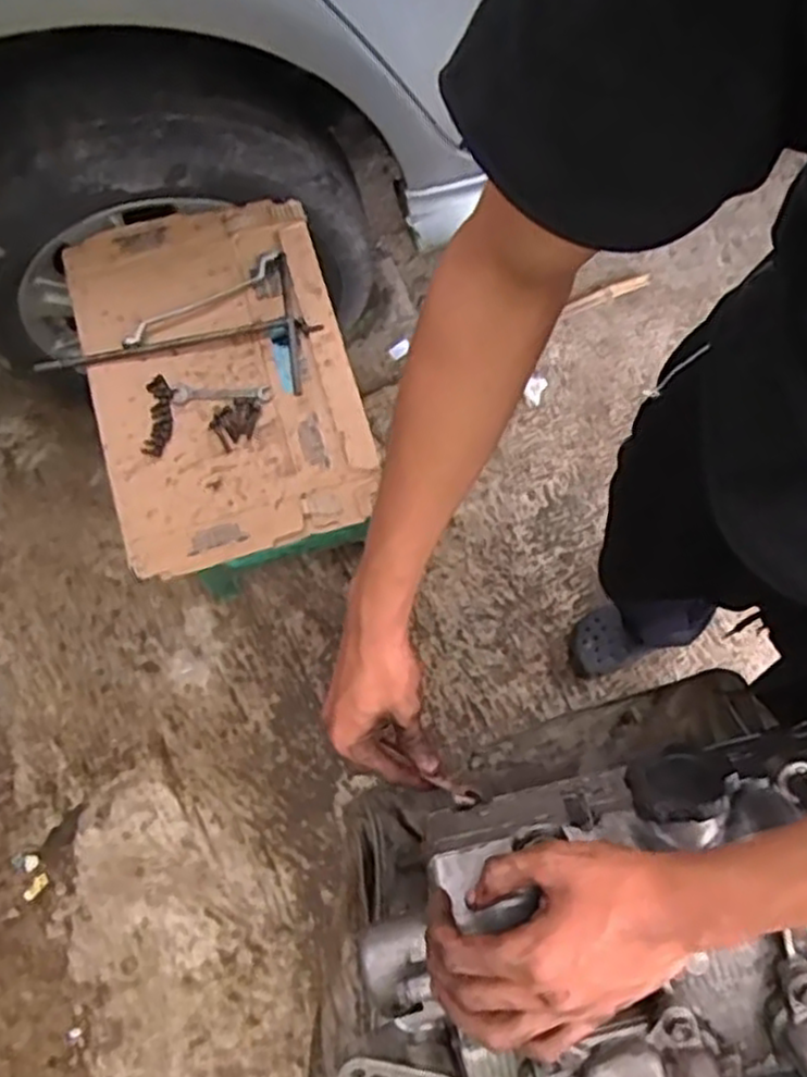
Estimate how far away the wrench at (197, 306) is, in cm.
93.5
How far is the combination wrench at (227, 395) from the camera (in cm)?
90.7
